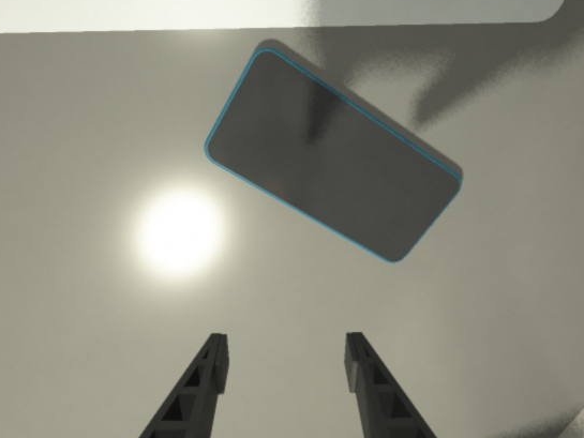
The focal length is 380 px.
- Depth estimate for the phone located at (328, 157), please.
(a) 11.6 centimeters
(b) 22.6 centimeters
(c) 43.9 centimeters
- b
- Depth estimate for the surface at (503, 289), please.
(a) 14.2 centimeters
(b) 39.1 centimeters
(c) 19.9 centimeters
(d) 27.9 centimeters
- d
- Depth estimate for the surface at (218, 297), please.
(a) 18.4 centimeters
(b) 26.9 centimeters
(c) 39.3 centimeters
(d) 12.6 centimeters
- b
